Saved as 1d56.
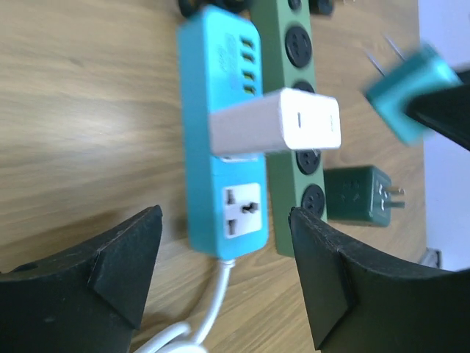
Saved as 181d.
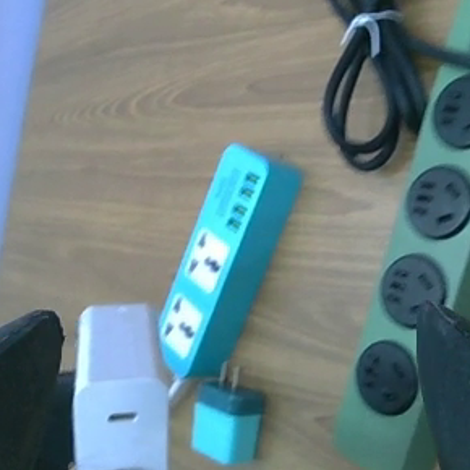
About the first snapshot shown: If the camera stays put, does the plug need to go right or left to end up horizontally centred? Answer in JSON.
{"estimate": "left"}
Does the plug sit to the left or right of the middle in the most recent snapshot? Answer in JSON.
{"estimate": "left"}
